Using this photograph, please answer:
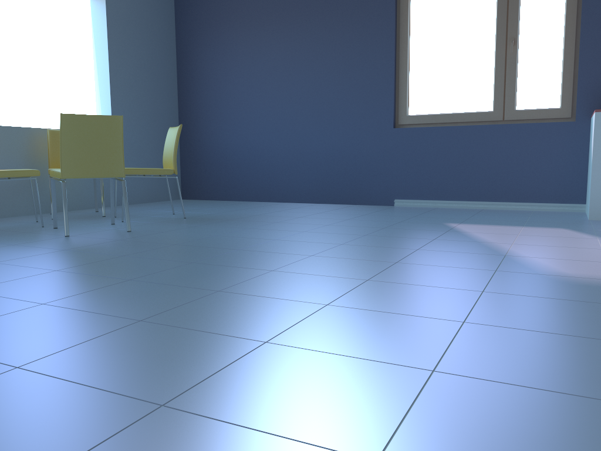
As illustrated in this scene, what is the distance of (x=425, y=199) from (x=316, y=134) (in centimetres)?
124

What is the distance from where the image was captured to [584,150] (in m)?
4.08

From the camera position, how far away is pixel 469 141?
14.6 feet

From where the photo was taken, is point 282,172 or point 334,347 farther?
point 282,172

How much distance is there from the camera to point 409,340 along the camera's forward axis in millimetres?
1216

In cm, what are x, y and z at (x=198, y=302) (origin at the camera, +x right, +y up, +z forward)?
(-31, -23, 156)

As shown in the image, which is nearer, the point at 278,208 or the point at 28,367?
the point at 28,367

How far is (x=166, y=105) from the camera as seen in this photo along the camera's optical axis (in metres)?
5.65

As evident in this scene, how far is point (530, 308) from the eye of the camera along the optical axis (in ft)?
4.85

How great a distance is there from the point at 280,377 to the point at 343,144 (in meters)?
4.13

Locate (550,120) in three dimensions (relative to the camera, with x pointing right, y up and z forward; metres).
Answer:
(2.03, 0.86, 4.23)

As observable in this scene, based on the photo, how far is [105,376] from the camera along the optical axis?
1.03 metres

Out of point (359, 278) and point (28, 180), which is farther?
point (28, 180)

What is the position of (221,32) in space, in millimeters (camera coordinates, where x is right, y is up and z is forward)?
(-828, 2023, 5462)

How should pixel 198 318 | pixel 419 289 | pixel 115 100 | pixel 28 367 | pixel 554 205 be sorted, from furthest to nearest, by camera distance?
pixel 115 100 > pixel 554 205 > pixel 419 289 > pixel 198 318 > pixel 28 367

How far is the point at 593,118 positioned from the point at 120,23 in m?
4.21

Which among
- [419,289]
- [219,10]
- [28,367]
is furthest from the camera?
[219,10]

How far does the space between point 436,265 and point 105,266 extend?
134cm

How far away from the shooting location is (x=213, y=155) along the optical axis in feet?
18.6

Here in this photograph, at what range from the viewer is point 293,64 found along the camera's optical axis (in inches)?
202

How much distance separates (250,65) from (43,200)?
7.86ft

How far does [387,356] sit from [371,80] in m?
4.03

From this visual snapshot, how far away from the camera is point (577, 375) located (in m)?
1.01
